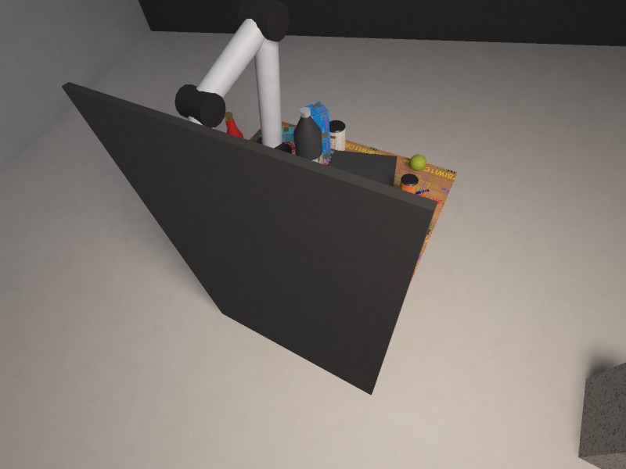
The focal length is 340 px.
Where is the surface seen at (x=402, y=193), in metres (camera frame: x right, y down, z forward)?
(0.133, -0.061, 0.507)

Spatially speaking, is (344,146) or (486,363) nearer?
(344,146)

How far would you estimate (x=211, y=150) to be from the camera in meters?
0.653

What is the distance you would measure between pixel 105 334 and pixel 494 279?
6.708ft

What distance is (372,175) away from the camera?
1197 millimetres

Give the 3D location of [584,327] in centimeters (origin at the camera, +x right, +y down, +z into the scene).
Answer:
(128.8, 43.9, 161.7)

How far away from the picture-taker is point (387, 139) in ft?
8.224

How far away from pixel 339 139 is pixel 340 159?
81mm

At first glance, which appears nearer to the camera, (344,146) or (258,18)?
(258,18)

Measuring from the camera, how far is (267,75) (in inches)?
39.49

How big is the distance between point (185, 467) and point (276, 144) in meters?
1.342

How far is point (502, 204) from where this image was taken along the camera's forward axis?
6.828ft

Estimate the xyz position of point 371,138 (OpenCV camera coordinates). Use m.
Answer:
(0.431, -0.709, 2.524)

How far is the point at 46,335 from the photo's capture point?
5.833 feet

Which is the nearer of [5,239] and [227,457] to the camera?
[227,457]

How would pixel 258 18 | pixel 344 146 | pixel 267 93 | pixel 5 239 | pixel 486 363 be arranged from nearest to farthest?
pixel 258 18 < pixel 267 93 < pixel 344 146 < pixel 486 363 < pixel 5 239

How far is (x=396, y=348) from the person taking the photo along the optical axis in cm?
161.9

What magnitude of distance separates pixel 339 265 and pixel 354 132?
6.670 feet

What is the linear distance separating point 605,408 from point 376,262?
130.4 centimetres

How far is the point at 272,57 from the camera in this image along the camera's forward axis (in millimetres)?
973

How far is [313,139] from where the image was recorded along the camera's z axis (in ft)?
3.407

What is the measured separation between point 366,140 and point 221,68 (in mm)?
1743

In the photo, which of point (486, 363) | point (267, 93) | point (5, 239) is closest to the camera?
point (267, 93)
